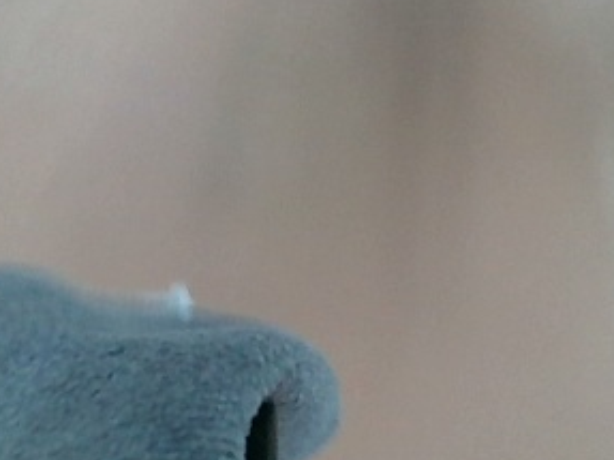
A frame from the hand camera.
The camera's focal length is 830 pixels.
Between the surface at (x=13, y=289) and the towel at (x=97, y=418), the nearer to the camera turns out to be the towel at (x=97, y=418).
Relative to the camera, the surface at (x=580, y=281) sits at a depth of 24.1 in.
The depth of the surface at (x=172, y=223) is 19.2 in.
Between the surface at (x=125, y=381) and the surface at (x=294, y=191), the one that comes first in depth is the surface at (x=125, y=381).
